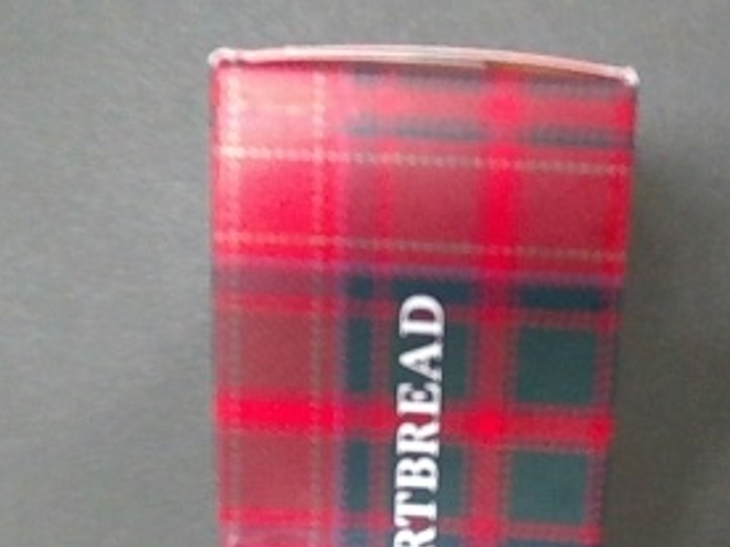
Question: In this image, which is closer: the spot at (728, 91) or the spot at (593, 469)?
Answer: The spot at (593, 469).

Question: In this image, which is closer: the spot at (242, 336) or the spot at (186, 323)?
Answer: The spot at (242, 336).

Question: i need the depth for the spot at (157, 307)
Answer: 22.0 centimetres.

Question: How far away from the viewer does the spot at (128, 310) sit?
Answer: 22.2 centimetres.

Question: Report the depth value at the spot at (83, 14).
Answer: 22.1 centimetres.

Question: Measure the straight-line distance from the spot at (242, 336) to the spot at (128, 310).
Answer: 13.0 centimetres.

